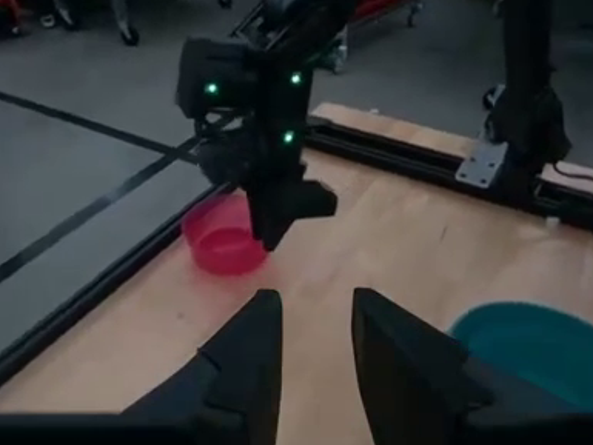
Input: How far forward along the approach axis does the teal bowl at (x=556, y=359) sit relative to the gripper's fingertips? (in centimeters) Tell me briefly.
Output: The teal bowl at (x=556, y=359): 23.6 centimetres.
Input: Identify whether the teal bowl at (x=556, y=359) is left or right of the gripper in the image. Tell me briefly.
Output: Looks like right.
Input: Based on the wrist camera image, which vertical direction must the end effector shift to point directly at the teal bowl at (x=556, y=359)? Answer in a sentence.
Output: Go down to aim at the teal bowl at (x=556, y=359).
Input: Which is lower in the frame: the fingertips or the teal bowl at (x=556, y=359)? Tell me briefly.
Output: In the frame, the teal bowl at (x=556, y=359) appears lower than the fingertips.
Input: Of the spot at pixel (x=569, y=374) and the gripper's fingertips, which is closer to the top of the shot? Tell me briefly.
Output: The gripper's fingertips are closer to the top edge than the spot at pixel (x=569, y=374).
